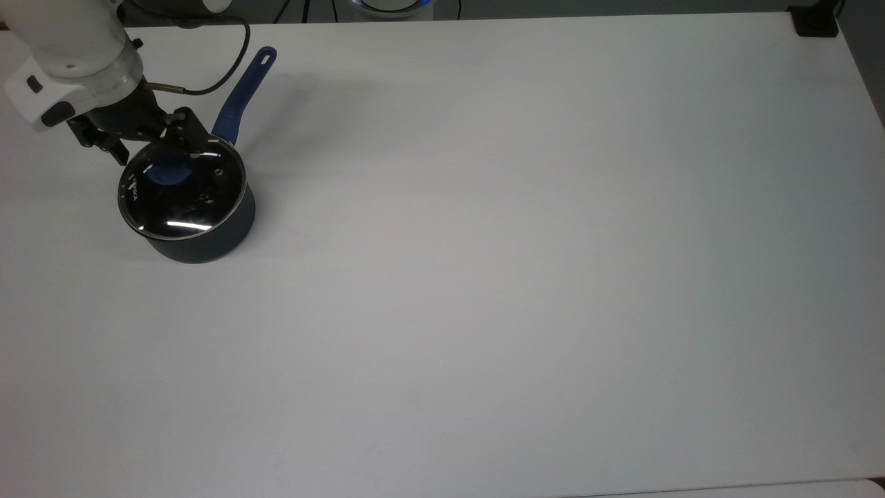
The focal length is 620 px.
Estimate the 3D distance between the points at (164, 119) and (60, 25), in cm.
18.5
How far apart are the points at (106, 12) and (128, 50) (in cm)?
4.9
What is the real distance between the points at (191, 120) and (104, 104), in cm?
10.8
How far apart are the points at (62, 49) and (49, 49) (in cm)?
1.1
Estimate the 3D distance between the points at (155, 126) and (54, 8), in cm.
20.4
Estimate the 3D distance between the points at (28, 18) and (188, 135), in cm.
22.2
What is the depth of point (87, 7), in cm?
54.7
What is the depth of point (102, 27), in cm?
57.5
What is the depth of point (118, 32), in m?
0.602
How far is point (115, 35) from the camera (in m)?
0.596
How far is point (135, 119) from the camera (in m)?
0.679
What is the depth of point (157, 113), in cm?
70.7
